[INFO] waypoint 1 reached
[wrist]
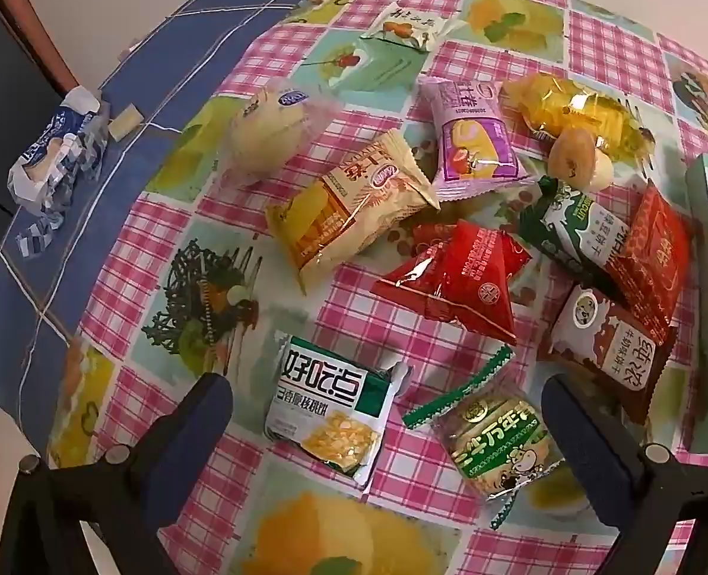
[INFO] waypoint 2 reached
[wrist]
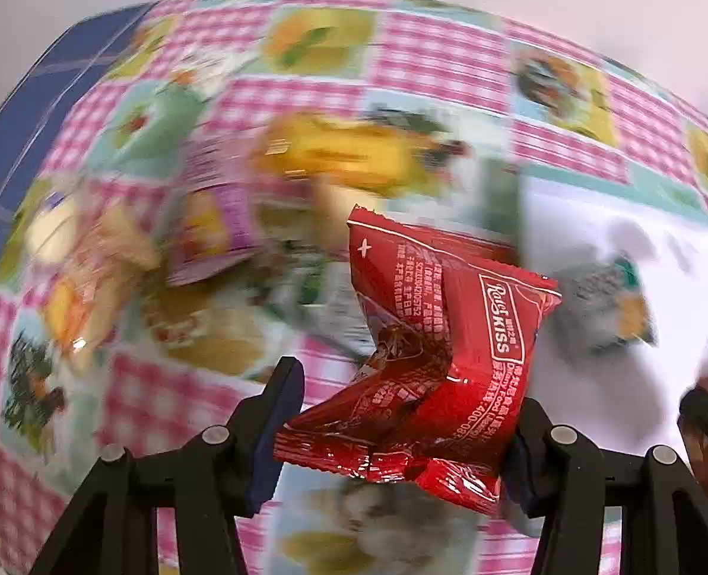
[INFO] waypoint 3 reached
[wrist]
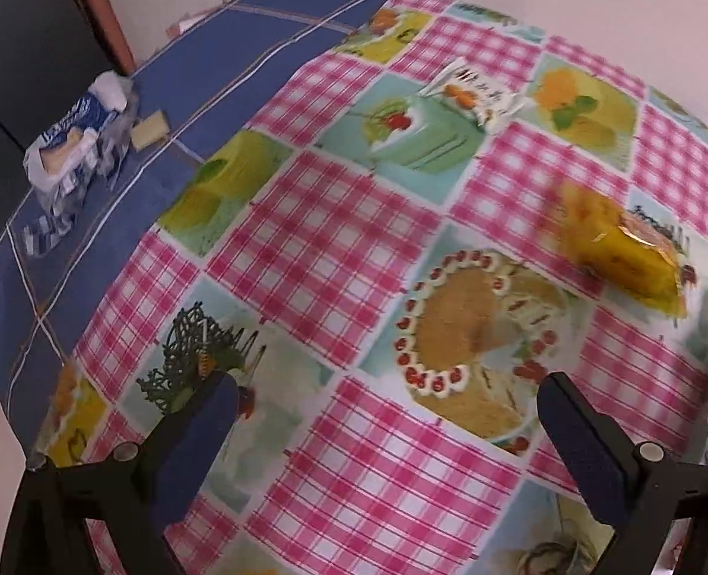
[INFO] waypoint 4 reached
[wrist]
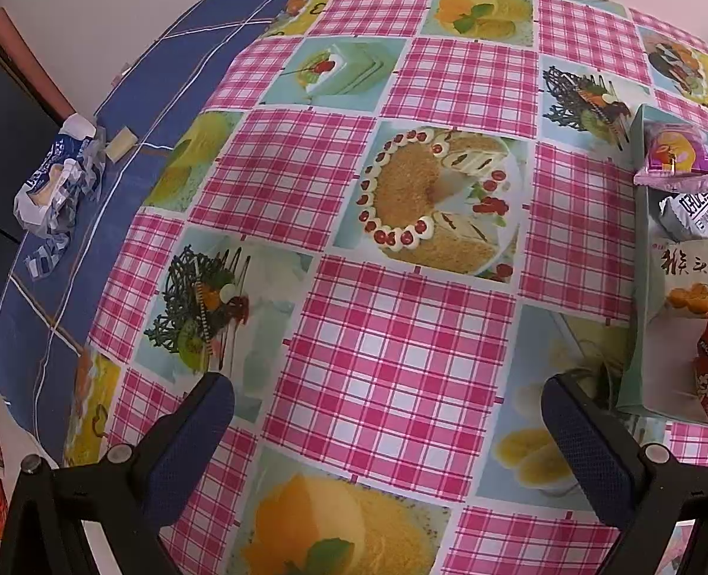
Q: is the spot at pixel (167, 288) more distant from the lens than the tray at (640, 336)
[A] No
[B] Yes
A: B
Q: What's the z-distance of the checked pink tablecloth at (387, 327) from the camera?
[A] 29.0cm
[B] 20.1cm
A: B
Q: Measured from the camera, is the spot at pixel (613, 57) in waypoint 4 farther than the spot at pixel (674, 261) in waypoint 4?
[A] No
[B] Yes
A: B
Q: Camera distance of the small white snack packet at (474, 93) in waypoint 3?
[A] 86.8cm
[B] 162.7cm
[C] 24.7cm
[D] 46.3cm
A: C
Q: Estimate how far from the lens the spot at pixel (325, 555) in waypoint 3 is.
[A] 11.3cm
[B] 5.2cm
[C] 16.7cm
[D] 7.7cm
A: C
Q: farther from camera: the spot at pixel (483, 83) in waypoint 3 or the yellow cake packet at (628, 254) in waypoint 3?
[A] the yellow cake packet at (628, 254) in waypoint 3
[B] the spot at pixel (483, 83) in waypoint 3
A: B
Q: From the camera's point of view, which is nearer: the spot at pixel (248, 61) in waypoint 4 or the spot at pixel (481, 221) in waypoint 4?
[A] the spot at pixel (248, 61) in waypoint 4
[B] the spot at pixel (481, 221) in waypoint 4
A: B
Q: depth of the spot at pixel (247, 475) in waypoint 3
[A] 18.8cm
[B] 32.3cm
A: A
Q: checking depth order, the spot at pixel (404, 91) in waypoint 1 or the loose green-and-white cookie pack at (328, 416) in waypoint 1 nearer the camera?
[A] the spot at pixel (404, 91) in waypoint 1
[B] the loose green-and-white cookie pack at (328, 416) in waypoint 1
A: B
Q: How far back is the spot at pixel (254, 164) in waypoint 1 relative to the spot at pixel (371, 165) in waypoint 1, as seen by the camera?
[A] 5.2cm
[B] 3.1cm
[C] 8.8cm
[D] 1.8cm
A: B
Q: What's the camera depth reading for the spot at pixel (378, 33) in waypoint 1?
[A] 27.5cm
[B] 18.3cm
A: A
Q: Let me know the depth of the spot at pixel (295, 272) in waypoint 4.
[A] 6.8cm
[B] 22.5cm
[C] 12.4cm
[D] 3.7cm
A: B
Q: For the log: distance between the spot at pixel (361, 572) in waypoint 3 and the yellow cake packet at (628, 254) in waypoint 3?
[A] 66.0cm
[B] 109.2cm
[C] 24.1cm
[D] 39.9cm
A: C
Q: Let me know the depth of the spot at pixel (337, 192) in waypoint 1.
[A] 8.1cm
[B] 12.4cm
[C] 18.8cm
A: C
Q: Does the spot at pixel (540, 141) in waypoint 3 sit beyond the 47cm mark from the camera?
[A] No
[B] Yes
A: A
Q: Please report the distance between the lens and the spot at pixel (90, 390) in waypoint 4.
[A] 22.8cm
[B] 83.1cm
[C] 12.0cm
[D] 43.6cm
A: A
